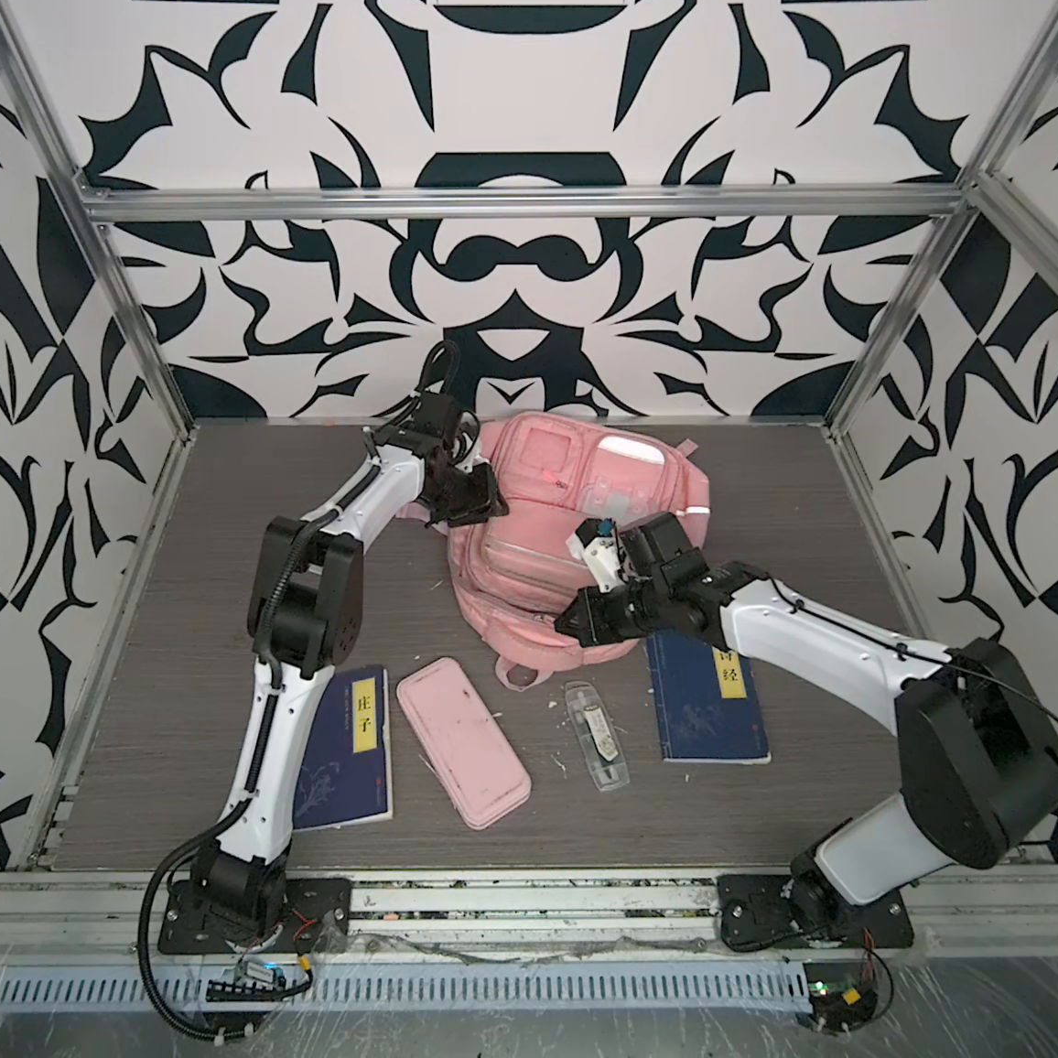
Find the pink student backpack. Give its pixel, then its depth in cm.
(515, 578), 97.8 cm
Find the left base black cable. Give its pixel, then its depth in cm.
(145, 920), 70.5 cm
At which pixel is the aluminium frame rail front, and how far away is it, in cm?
(9, 912), 76.7 cm
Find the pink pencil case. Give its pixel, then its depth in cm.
(439, 701), 89.3 cm
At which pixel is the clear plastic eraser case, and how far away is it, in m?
(600, 742), 0.866 m
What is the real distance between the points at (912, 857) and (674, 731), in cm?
34.9
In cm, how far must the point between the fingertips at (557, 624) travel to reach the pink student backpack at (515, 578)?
11.9
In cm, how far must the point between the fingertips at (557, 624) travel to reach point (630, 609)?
14.1
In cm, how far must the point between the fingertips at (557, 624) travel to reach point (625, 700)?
14.7
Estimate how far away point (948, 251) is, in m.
1.00
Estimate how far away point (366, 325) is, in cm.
112.8
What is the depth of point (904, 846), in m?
0.55
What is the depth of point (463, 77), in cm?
84.6
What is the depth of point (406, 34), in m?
0.81
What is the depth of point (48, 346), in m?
0.91
